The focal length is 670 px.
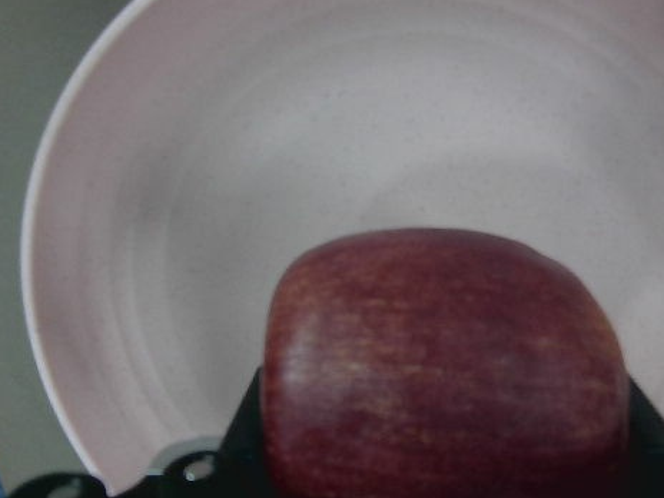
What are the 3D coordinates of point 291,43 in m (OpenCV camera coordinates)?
(-0.010, -0.050, 0.162)

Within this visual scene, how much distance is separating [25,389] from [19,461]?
0.092ft

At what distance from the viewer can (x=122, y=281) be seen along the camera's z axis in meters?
0.187

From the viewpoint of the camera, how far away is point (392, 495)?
10.1 centimetres

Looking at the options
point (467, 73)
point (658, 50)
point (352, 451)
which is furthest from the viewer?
point (467, 73)

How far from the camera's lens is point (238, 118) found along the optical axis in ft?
0.566

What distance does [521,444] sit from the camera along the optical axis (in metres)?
0.101

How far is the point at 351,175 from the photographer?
0.176 metres

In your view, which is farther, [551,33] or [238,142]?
[238,142]

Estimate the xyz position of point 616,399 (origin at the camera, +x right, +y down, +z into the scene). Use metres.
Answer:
(0.047, 0.025, 0.109)

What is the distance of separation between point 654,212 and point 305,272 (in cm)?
10.0

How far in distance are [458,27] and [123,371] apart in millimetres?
129

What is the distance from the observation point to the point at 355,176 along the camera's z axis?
176 mm

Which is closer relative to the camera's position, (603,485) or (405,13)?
(603,485)

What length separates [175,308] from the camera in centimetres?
19.3

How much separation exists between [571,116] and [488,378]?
8.7 centimetres

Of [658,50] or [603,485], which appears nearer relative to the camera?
[603,485]

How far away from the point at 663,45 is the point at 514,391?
3.49 inches

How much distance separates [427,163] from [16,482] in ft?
0.574

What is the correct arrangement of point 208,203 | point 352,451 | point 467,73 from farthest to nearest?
point 208,203, point 467,73, point 352,451

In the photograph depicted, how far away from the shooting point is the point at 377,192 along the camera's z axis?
17.7 cm

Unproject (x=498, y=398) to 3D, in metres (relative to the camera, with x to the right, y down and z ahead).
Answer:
(0.026, 0.023, 0.102)

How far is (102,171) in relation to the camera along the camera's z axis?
0.563 feet
